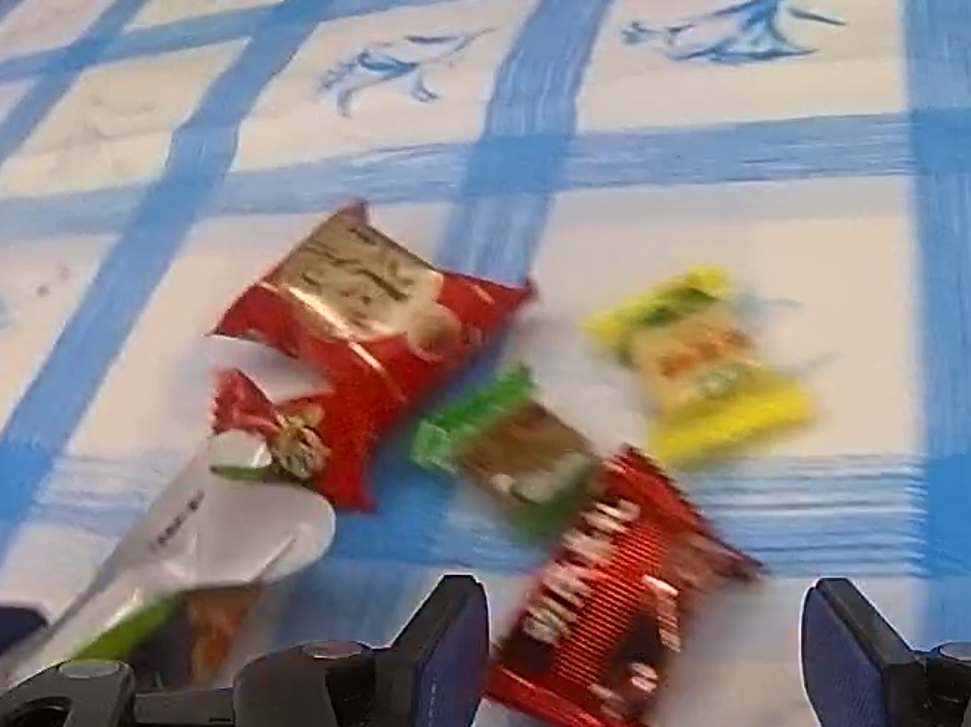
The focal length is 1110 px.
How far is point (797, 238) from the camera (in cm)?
25.2
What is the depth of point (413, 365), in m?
0.227
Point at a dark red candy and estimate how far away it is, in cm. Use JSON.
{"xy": [608, 616], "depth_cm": 17.7}
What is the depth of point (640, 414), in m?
0.226
